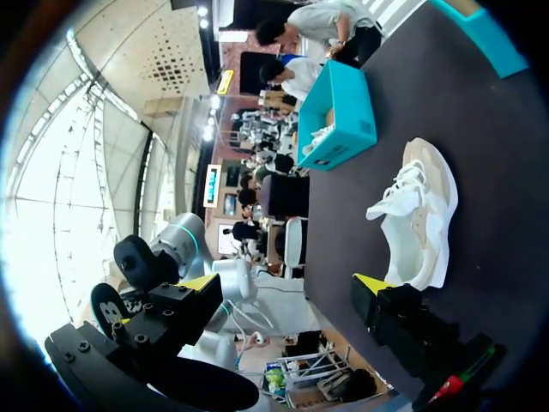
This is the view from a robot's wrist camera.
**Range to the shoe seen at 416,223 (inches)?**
Estimated at 8.3 in.

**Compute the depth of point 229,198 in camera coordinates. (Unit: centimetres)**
680.1 cm.

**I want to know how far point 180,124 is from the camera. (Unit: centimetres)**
Depth: 502.6 cm.

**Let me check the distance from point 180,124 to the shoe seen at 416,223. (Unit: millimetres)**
My estimate is 6911 mm.

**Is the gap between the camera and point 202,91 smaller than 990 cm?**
yes

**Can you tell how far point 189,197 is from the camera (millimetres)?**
Roughly 6447 mm.

